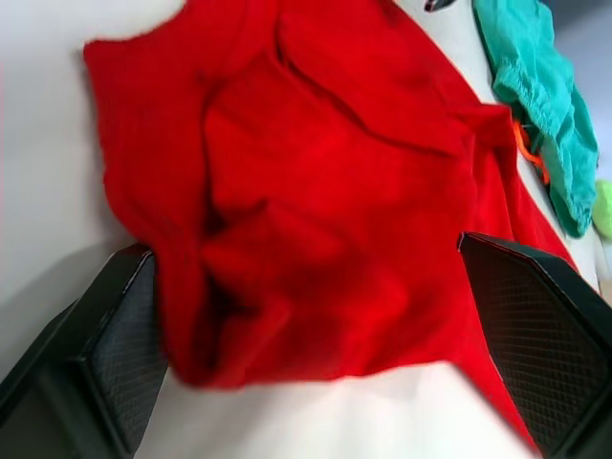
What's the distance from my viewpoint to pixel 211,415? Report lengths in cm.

around 9cm

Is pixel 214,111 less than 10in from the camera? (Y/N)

Y

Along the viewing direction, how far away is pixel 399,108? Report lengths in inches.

around 7in

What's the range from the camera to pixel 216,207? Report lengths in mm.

around 93mm

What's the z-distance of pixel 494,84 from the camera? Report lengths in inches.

around 15in

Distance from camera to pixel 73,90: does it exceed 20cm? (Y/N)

N

